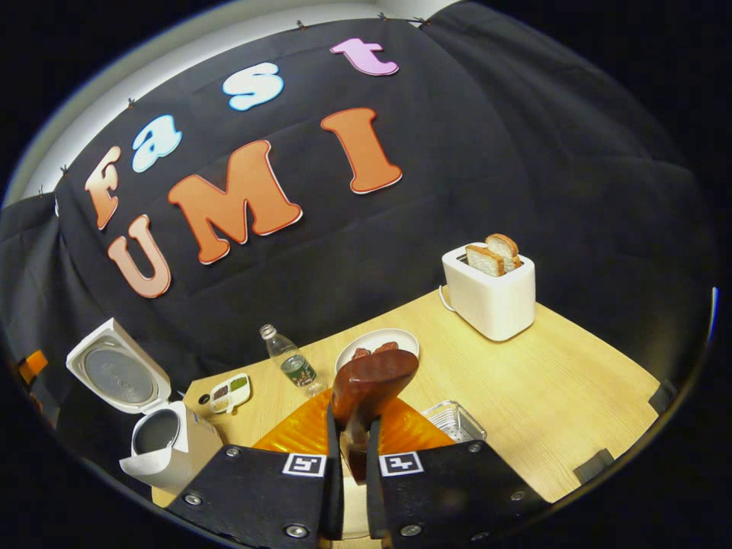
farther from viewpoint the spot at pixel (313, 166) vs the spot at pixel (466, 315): the spot at pixel (313, 166)
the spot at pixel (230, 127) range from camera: 519 mm
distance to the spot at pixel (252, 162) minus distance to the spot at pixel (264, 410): 91 mm
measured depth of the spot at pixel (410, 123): 609 mm
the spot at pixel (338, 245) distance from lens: 710 mm
